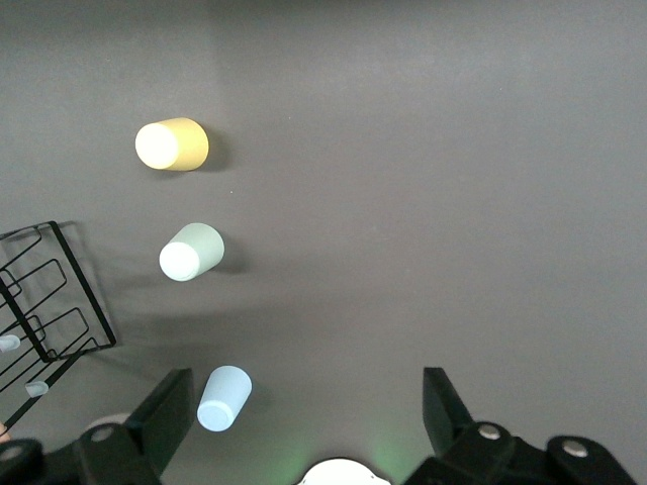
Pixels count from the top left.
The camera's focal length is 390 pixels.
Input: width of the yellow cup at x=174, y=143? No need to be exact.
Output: 70 mm
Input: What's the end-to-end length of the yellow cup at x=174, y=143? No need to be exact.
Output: 103 mm
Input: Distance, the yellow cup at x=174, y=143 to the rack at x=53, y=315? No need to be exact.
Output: 404 mm
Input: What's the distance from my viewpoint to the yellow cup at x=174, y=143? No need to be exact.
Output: 492 mm
